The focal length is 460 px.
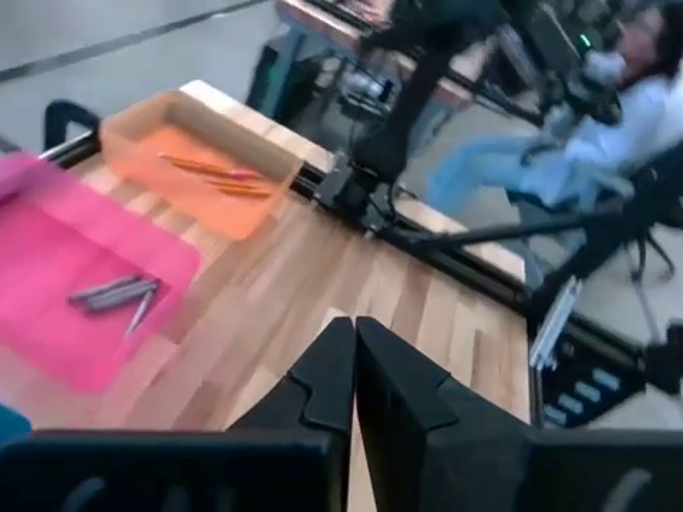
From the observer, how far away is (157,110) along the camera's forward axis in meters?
0.733

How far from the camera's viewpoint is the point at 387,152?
0.739m

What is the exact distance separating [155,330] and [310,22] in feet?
4.895

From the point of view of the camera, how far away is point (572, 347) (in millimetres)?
805

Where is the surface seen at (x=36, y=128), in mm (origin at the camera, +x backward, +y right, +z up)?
(-1915, -1318, 550)

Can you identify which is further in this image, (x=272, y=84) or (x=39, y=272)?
(x=272, y=84)

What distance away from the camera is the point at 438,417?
0.204 ft

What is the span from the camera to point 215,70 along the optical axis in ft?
9.854

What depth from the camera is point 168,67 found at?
2775 millimetres

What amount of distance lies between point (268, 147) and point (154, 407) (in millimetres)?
478

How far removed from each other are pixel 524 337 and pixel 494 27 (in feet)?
1.554

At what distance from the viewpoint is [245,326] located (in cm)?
55.8

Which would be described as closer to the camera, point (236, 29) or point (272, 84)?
point (272, 84)

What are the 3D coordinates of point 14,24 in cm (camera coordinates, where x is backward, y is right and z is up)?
(-241.0, -178.0, 126.0)

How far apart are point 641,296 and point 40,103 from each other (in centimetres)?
373.3

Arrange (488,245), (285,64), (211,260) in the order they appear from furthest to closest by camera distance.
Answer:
(285,64), (488,245), (211,260)

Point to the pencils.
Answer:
[209,169]

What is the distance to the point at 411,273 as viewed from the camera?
0.769 m
